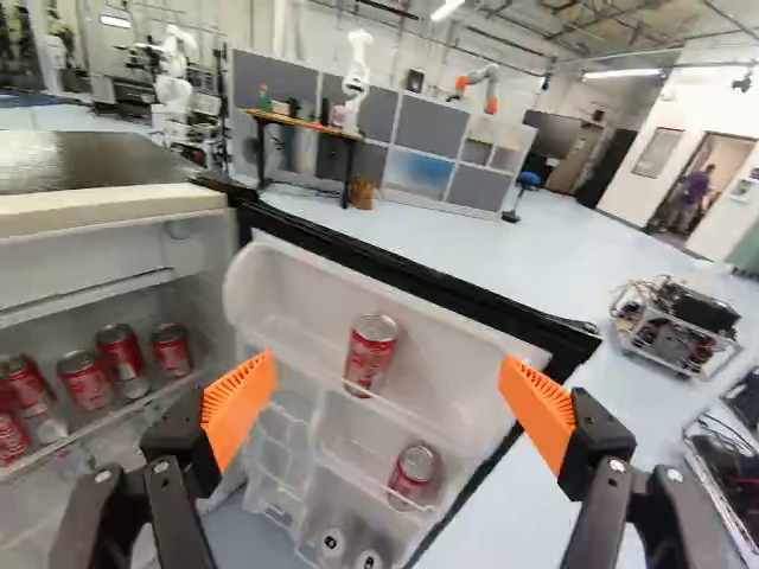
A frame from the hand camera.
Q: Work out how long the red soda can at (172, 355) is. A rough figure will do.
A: 0.1 m
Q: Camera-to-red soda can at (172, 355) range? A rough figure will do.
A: 0.5 m
